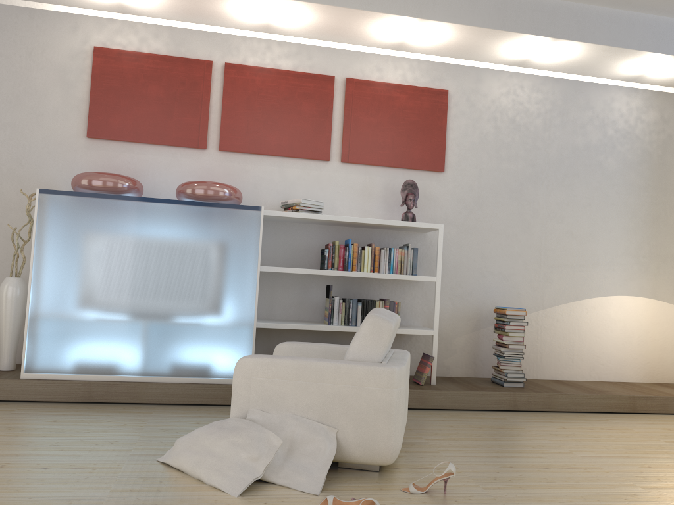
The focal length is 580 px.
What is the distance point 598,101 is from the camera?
19.5ft

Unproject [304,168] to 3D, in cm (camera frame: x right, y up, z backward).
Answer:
(-30, 77, -536)

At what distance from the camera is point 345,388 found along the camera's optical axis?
3.05 m

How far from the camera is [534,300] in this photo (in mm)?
5729

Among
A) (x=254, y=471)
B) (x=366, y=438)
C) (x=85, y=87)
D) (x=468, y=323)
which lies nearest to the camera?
(x=254, y=471)

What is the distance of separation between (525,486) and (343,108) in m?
3.64

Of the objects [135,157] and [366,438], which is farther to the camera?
[135,157]

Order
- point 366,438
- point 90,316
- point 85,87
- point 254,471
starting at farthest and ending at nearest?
point 85,87 > point 90,316 > point 366,438 > point 254,471

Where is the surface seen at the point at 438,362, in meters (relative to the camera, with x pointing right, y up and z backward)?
(0.96, -1.04, -5.53)

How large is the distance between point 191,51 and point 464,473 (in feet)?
13.6

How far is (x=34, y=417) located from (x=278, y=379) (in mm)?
1856

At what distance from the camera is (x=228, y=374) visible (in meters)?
4.50

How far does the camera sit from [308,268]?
5332 mm

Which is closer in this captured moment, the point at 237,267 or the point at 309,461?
the point at 309,461

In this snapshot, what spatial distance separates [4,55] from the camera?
4926 millimetres

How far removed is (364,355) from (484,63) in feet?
12.3

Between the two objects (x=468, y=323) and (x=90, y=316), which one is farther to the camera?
(x=468, y=323)

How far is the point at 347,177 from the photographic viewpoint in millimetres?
5432

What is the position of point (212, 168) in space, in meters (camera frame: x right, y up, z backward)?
(-1.11, 0.75, -5.21)

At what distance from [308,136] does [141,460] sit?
3.22m

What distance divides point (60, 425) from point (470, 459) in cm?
254

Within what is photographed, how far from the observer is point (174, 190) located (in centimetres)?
514

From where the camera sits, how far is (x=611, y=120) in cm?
596
